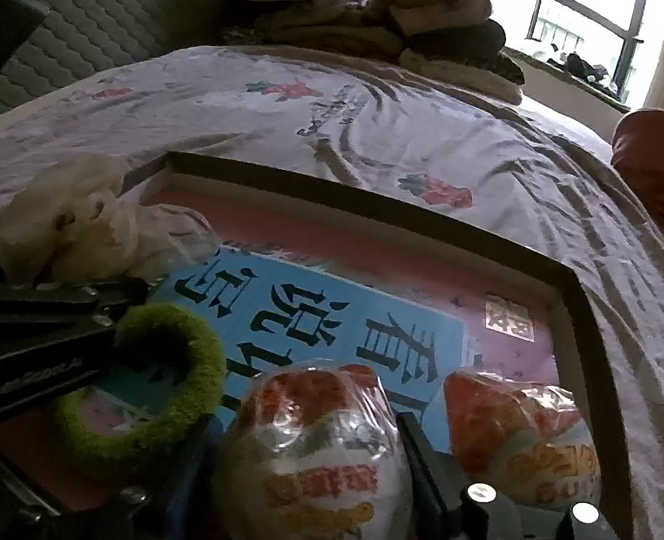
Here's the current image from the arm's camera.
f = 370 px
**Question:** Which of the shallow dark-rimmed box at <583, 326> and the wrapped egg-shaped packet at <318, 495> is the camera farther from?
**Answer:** That would be the shallow dark-rimmed box.

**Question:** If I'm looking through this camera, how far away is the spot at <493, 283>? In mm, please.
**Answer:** I'd say 225 millimetres.

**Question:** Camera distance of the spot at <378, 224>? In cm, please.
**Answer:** Approximately 24.0 centimetres.

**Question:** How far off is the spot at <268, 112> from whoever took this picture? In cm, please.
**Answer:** Depth: 41.2 centimetres.

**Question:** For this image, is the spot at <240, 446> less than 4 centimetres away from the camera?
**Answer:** No.

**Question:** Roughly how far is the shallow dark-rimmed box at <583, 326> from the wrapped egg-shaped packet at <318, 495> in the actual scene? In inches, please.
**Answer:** approx 7.4 inches

